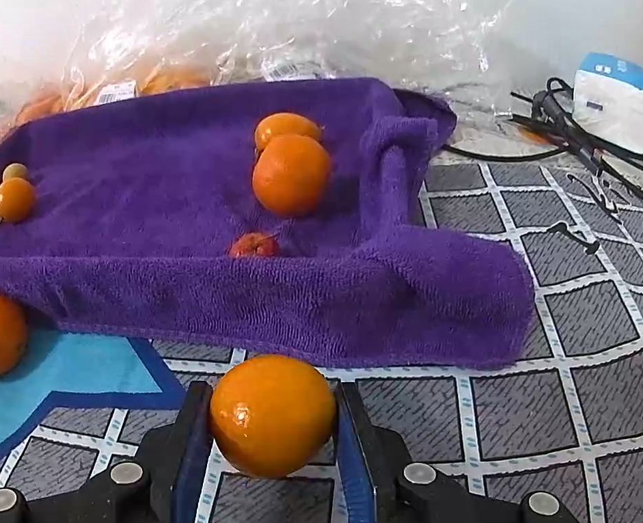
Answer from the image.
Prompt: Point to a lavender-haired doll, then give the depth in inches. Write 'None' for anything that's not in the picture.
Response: None

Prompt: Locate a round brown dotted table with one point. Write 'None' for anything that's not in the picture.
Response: None

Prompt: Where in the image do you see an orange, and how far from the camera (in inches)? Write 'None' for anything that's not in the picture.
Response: (273, 415), 3.7 inches

